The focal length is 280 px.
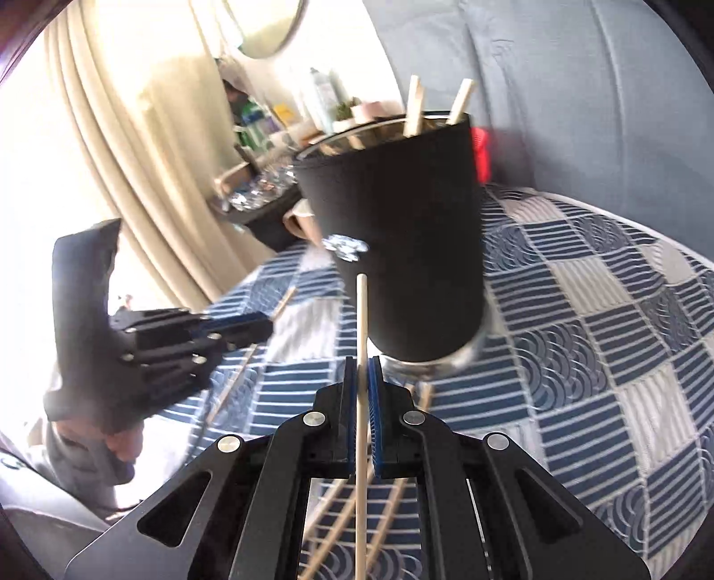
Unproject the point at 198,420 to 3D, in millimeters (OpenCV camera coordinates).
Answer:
(-157, 123, 222)

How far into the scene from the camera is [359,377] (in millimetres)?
111

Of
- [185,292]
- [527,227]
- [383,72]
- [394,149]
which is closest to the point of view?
[394,149]

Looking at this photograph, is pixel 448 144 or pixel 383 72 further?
pixel 383 72

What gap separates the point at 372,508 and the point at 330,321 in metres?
0.176

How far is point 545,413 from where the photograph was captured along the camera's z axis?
5.47 inches

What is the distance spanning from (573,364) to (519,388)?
5.0cm

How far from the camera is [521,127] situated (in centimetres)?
27.9

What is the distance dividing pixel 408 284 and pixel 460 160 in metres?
0.069

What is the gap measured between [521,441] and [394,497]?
87 millimetres

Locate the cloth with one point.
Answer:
[602,312]

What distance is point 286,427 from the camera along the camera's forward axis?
0.243 feet

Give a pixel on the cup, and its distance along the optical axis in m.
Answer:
(401, 232), 0.124 m

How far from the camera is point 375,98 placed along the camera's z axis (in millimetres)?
453

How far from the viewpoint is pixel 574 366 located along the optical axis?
5.95 inches

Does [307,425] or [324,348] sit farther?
[324,348]

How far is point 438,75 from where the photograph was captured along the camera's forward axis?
316mm

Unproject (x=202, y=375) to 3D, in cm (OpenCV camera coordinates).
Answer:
(-8.5, 4.4, 13.0)

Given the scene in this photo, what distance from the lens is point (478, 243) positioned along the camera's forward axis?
146mm
